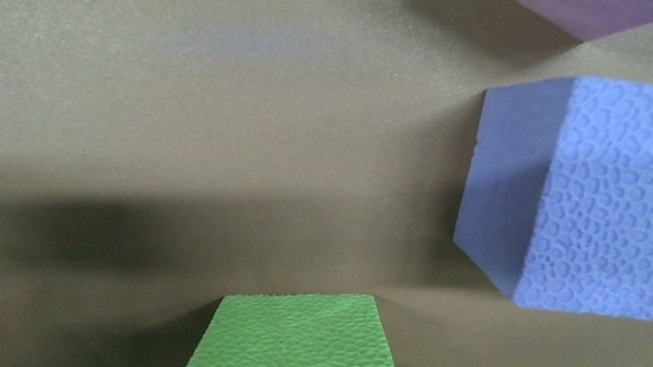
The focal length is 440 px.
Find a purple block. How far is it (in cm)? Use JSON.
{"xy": [571, 218], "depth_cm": 10.7}
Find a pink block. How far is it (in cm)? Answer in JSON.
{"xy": [592, 5], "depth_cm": 12.9}
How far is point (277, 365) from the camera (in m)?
0.13
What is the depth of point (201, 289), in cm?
17.3
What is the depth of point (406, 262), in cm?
17.1
